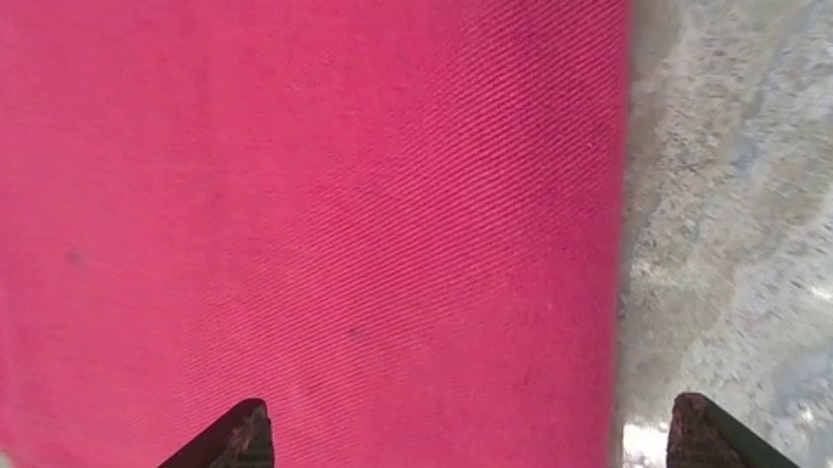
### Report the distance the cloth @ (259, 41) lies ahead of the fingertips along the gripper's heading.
11.8 centimeters.

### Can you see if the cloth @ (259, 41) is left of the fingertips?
Yes

